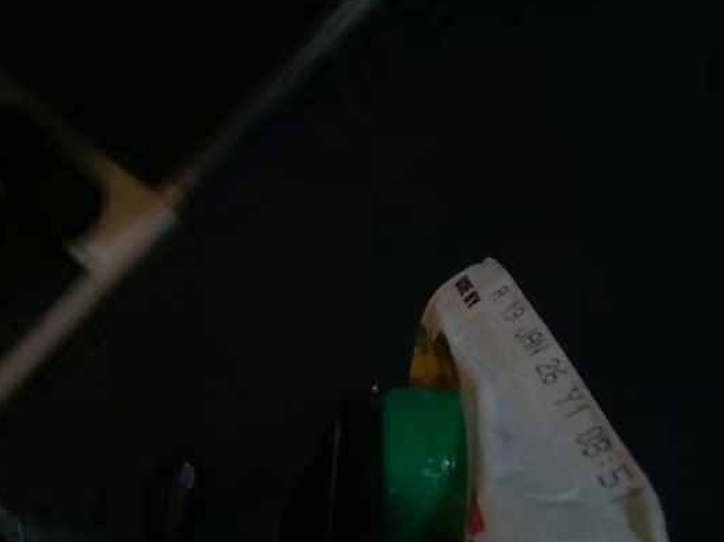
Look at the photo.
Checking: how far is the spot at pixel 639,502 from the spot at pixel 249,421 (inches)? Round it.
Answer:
The distance is about 24 inches.
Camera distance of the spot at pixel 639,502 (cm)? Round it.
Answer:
Its depth is about 7 centimeters.
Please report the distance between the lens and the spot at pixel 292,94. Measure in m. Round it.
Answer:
Close to 0.71 meters.
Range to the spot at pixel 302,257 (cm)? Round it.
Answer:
67 centimeters or so.
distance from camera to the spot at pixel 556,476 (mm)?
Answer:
Its depth is about 74 millimeters.
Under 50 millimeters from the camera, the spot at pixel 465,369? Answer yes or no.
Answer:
No
